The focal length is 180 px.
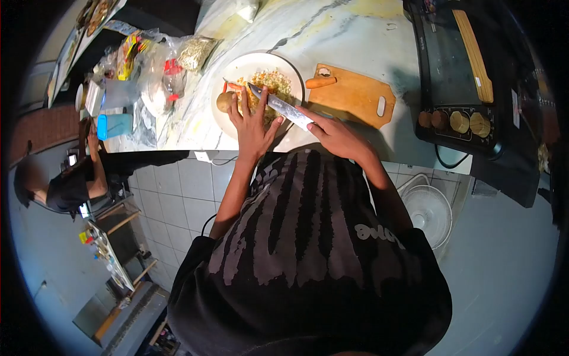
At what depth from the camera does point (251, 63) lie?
1.370 ft

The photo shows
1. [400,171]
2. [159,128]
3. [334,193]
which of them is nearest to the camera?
[334,193]

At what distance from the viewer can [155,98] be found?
43.1 centimetres

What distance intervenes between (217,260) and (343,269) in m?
0.15

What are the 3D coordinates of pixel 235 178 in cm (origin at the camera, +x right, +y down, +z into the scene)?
(-12.6, -1.2, 42.9)

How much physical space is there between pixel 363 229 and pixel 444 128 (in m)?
0.32

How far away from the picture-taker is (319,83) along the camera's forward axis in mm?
395

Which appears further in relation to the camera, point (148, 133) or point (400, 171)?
point (400, 171)

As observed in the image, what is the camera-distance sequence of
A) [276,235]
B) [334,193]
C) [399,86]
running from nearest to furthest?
[276,235] < [334,193] < [399,86]

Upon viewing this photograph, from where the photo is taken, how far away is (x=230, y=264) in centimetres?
18.9

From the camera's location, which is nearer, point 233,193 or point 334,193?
point 334,193

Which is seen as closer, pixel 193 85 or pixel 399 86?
pixel 399 86

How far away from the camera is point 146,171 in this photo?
5.540 ft

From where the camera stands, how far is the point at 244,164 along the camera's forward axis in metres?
0.42

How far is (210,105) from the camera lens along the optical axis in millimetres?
470

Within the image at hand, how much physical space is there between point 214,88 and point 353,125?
1.327 ft

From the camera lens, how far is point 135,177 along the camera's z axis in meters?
1.74

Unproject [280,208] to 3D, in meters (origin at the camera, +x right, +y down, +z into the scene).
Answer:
(-0.009, 0.035, 0.259)

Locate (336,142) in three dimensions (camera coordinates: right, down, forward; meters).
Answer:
(0.091, -0.076, 0.321)

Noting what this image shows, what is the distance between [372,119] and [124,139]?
96.5 cm

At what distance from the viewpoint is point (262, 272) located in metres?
0.17

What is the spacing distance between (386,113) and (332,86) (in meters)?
0.17

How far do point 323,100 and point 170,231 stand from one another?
232.4 cm
